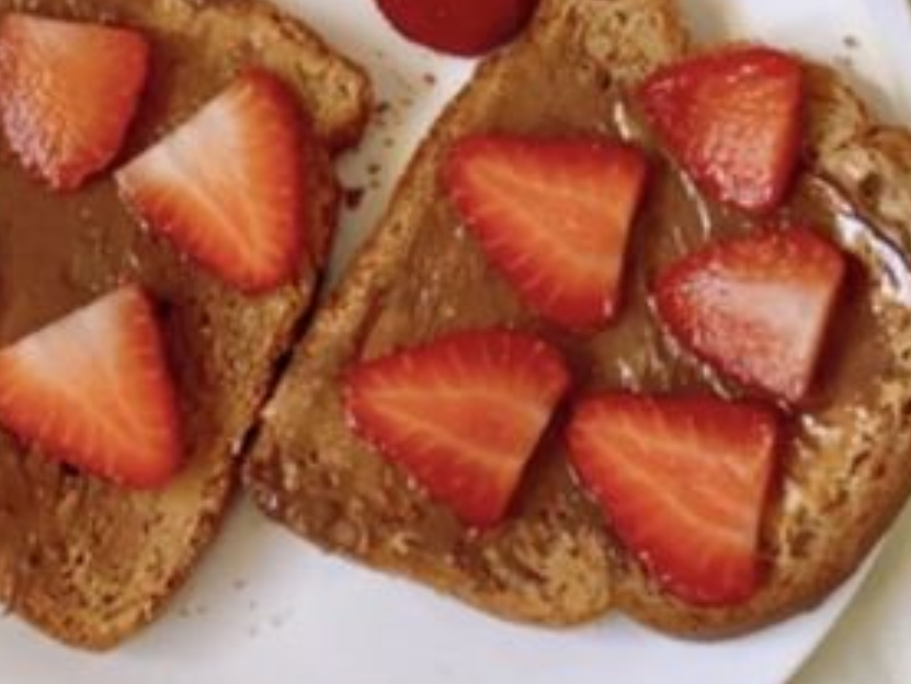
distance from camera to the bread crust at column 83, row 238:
69.1 centimetres.
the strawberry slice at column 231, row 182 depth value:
68.8 centimetres.
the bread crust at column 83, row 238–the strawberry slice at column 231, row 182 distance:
2.8 centimetres.
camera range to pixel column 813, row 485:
67.7 centimetres.
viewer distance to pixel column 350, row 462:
68.3 centimetres.
